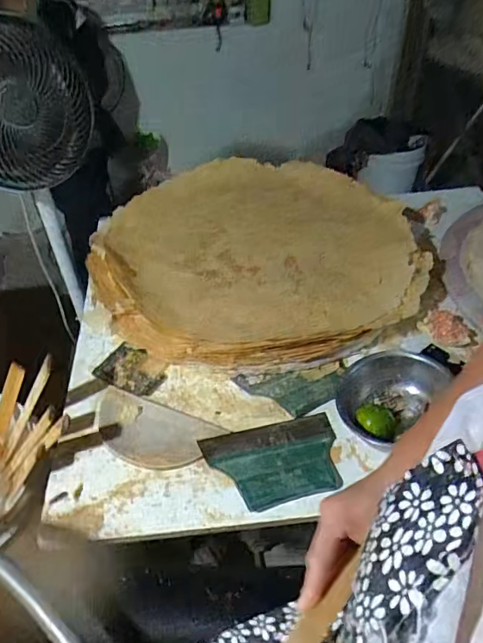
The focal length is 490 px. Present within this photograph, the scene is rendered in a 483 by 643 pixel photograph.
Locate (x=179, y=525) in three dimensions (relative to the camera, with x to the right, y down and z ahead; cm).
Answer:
(-7.8, 25.9, 62.2)

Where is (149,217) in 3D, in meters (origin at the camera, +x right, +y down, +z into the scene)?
(-0.200, -0.227, 1.066)

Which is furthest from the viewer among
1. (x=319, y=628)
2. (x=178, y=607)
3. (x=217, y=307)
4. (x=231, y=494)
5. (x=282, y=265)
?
(x=282, y=265)

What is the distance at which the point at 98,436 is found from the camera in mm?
719

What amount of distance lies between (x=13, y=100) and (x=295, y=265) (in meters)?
0.58

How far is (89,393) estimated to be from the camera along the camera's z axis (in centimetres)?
78.5

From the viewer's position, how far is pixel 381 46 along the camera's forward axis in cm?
210.7

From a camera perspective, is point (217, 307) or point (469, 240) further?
point (469, 240)

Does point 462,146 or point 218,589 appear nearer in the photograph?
point 218,589

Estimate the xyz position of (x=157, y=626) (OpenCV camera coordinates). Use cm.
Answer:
(-8.0, 28.9, 46.4)

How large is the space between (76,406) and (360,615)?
24.05 inches

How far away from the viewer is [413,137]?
212.2 centimetres

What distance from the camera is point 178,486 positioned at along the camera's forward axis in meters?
0.66

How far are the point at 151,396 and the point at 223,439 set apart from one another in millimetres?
146

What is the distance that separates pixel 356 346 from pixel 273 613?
47.2 centimetres

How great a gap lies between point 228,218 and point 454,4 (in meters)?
1.47

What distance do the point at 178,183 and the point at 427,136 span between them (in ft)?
4.98

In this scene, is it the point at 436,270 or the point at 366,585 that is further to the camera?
the point at 436,270

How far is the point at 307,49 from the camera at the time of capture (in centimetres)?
190.2

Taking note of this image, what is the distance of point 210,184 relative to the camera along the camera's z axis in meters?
1.13

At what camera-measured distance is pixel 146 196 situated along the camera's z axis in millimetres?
1089

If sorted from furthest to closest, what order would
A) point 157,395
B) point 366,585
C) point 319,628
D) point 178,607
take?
point 157,395, point 178,607, point 319,628, point 366,585

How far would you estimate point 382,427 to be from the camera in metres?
0.67
